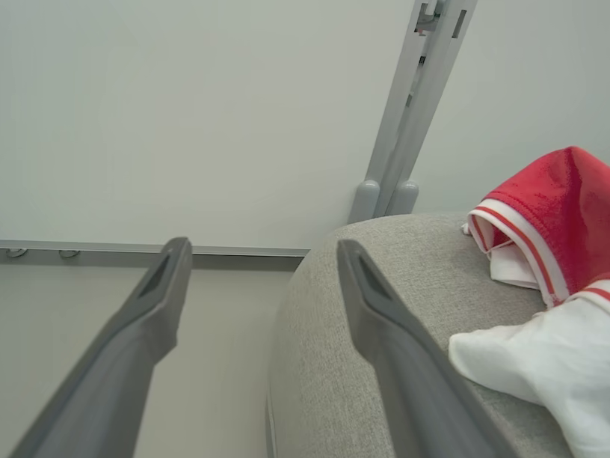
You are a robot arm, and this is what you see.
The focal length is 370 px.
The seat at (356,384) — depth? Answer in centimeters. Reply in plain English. Roughly 25.2 centimetres from the viewpoint.
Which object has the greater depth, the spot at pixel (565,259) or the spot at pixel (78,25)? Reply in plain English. The spot at pixel (78,25).
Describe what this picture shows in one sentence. Two grey gripper fingers reach toward a rounded grey fabric surface with red and white cloth items on its right side, in front of a pale panel.
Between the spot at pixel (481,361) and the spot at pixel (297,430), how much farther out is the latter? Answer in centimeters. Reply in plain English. 7.5 centimetres more distance.
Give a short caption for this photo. Gripper near red and white fabric
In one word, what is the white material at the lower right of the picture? Cloth
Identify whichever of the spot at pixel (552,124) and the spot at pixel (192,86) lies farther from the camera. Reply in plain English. Farther: the spot at pixel (552,124)
